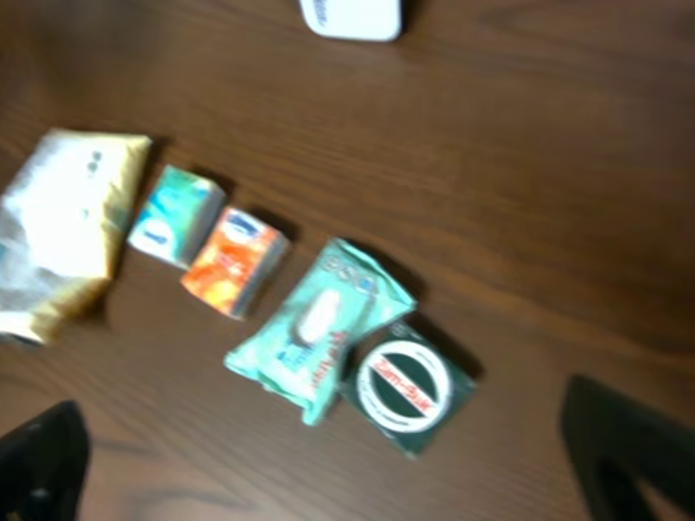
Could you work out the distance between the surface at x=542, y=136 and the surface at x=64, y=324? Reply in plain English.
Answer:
That's roughly 0.393 metres.
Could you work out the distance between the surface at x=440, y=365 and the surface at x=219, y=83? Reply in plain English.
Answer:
That's roughly 0.325 metres.
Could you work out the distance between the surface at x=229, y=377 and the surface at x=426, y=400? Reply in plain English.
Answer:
That's roughly 0.147 metres.
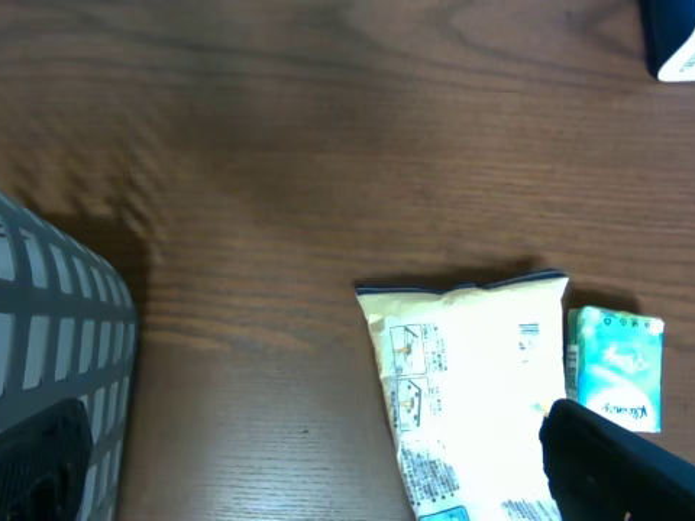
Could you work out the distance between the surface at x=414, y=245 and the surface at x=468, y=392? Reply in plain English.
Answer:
That's roughly 0.108 metres.
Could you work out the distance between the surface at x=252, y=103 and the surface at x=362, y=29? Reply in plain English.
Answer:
That's roughly 0.103 metres.
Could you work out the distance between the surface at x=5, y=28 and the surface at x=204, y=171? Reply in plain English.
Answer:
That's roughly 0.198 metres.
